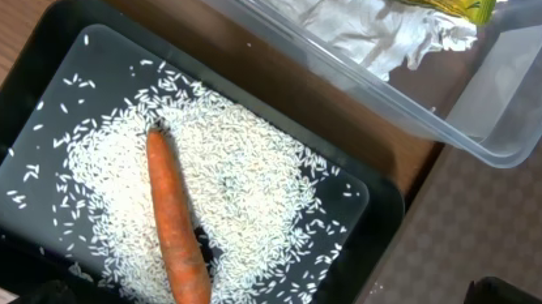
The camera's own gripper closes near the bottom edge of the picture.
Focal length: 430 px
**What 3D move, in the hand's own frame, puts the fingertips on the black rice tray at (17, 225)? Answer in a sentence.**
Move 6.9 in to the left, 4.1 in down and 6.8 in forward.

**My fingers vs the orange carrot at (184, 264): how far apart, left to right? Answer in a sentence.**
The horizontal offset in the image from the tool tip to the orange carrot at (184, 264) is 2.2 in to the left.

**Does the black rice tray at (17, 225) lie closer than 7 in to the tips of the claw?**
no

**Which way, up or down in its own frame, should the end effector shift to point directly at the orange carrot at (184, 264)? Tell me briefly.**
It's down.

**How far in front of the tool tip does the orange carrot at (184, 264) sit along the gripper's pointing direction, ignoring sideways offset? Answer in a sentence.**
Along the gripper's pointing direction, the orange carrot at (184, 264) lies ahead of the fingertips by 6.2 in.

